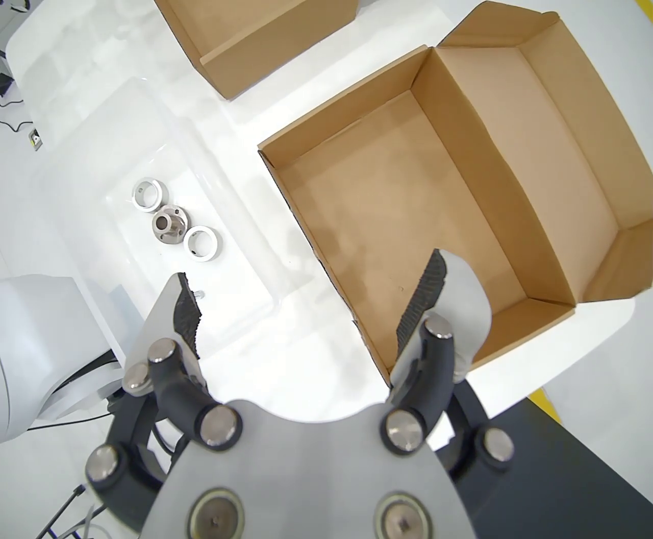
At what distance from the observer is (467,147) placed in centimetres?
26.8

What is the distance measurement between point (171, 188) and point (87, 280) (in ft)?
0.517

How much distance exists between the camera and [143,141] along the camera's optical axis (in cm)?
35.4

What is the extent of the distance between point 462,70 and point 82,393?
26.90 inches

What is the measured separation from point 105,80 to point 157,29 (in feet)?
0.366

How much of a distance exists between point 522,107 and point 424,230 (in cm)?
18.7

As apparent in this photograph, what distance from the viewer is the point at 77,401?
369 mm

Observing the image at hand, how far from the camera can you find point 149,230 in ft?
1.179

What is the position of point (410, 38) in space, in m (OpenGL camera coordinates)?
(0.129, 0.290, -0.300)

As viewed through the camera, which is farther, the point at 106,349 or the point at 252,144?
the point at 106,349

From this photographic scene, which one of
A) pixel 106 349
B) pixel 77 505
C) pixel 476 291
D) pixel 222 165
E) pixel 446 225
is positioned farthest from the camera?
pixel 77 505

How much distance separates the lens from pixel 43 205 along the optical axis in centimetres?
38.3

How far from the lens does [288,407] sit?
34.5cm

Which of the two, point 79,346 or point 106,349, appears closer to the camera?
point 79,346

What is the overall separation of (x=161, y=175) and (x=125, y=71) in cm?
17.6

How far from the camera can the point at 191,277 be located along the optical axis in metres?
0.356

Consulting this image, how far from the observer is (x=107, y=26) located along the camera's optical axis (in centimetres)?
35.3

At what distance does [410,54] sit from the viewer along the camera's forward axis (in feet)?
0.783

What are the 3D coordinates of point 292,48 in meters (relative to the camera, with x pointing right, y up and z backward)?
(-0.025, 0.274, -0.305)

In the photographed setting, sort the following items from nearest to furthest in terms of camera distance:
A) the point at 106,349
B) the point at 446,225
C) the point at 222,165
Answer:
the point at 446,225 < the point at 222,165 < the point at 106,349

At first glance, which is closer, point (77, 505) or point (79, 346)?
point (79, 346)

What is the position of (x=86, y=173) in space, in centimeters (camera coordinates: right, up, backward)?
(-34.9, 13.5, -36.8)

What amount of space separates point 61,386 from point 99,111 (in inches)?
16.52
